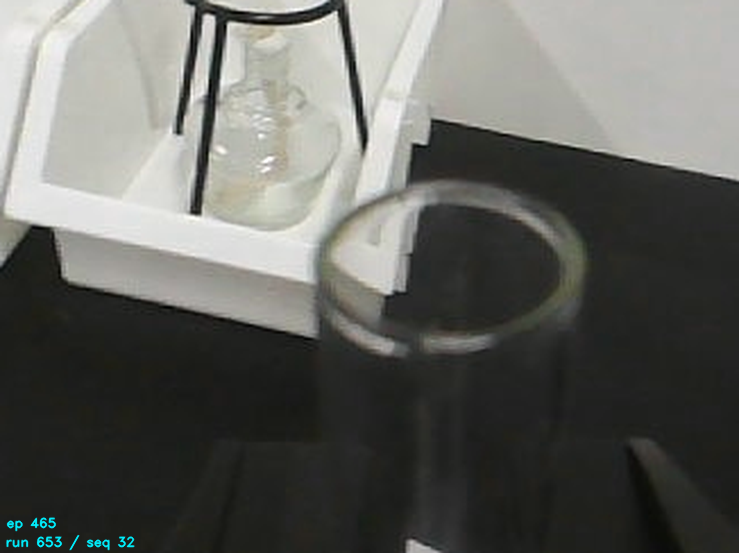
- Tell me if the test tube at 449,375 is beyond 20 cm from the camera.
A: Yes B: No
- B
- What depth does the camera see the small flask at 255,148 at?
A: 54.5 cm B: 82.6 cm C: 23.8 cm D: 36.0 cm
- A
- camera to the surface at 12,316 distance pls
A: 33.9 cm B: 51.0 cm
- B
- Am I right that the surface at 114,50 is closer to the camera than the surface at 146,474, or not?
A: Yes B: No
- B
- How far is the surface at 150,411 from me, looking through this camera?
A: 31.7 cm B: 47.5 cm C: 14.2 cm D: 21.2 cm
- B
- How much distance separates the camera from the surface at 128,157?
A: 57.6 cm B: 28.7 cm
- A
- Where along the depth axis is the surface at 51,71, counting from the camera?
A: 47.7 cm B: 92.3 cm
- A
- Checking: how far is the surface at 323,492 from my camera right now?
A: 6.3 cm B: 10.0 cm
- B
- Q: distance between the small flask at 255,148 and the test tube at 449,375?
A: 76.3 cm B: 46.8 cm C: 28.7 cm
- B
